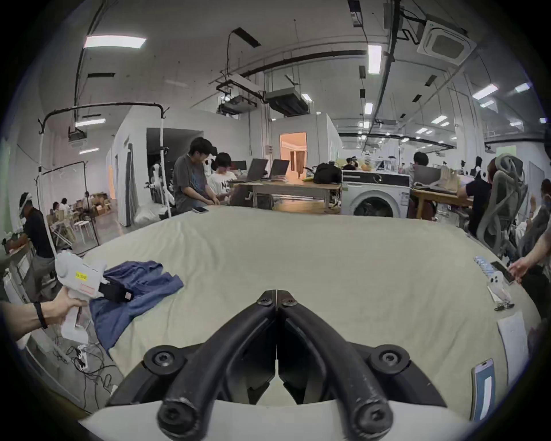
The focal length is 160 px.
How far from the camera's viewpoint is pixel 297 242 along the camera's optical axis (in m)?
0.619

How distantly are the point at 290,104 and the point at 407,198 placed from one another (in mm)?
5011

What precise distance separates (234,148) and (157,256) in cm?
556.3

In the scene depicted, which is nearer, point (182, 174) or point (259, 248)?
point (259, 248)

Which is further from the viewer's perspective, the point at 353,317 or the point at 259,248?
the point at 259,248

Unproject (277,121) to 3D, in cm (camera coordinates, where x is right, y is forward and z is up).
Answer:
(9.3, 543.7, 374.1)

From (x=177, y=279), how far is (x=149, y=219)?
319.1cm

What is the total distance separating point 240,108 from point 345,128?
425.0 cm

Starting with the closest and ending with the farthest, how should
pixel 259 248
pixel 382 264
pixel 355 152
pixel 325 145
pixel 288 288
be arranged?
pixel 288 288, pixel 382 264, pixel 259 248, pixel 325 145, pixel 355 152

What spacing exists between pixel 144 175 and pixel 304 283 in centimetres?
425.6

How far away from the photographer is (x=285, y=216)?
38.48 inches

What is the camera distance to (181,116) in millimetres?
3586

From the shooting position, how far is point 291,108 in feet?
15.358

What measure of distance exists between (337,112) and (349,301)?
22.467 ft

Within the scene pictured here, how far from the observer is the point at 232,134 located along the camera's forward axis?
16.922ft

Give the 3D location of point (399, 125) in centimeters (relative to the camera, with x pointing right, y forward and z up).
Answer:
(518.2, 473.6, 396.1)

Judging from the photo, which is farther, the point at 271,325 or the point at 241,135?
the point at 241,135

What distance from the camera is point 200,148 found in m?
1.482

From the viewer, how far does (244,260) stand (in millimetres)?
500

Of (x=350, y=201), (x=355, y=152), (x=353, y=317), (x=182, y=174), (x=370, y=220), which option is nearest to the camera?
(x=353, y=317)

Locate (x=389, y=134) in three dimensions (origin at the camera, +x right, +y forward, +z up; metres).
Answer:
(4.720, 5.095, 3.575)

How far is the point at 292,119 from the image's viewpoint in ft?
17.231

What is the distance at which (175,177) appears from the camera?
4.609ft
